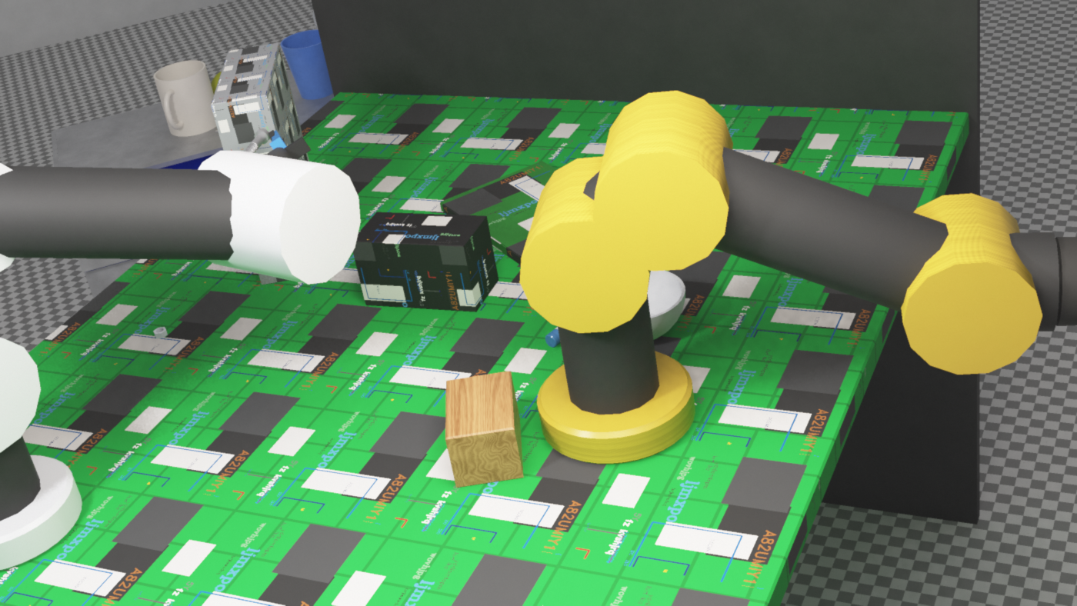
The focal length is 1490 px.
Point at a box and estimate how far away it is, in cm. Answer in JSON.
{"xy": [425, 261], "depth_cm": 155.7}
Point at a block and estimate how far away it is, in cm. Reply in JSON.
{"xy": [483, 429], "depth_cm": 128.8}
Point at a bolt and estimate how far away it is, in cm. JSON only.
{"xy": [258, 140], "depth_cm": 154.9}
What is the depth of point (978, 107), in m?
1.801
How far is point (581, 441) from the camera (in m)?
1.302
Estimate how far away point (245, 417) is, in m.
1.463
